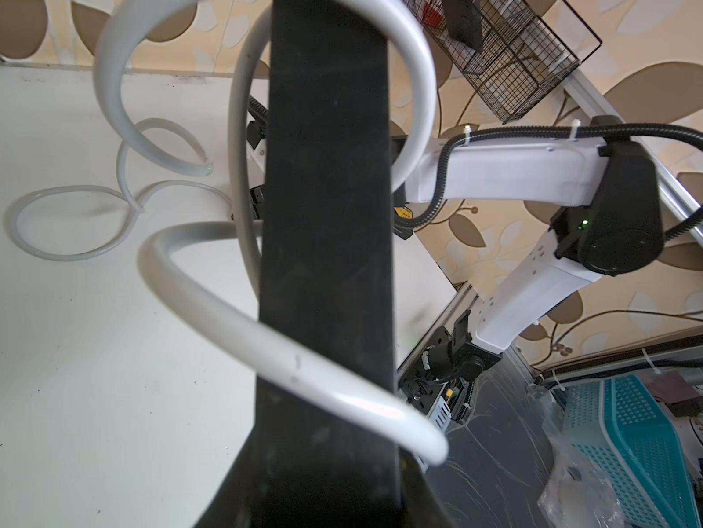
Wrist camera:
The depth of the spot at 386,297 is 2.7 inches.
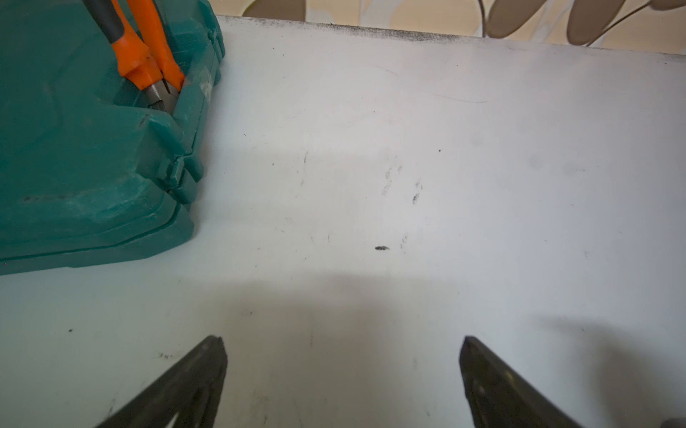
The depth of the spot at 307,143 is 8.5 inches.
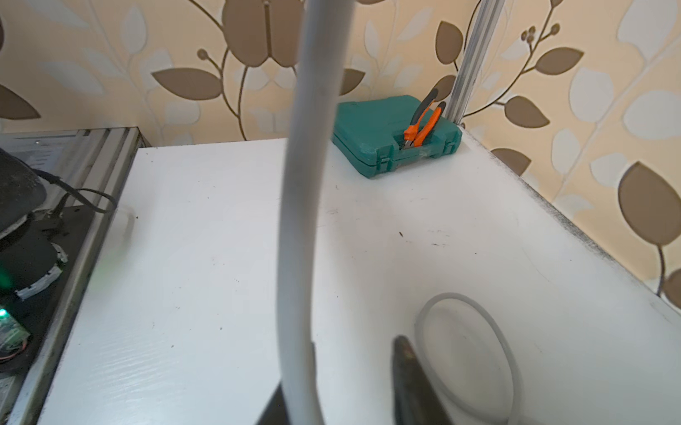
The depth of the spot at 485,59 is 24.1 inches.
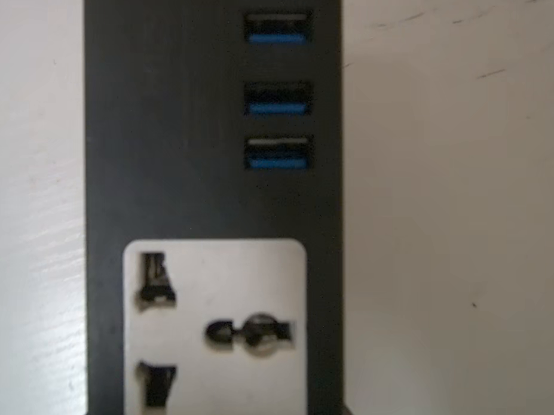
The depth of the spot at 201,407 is 2.8 inches.
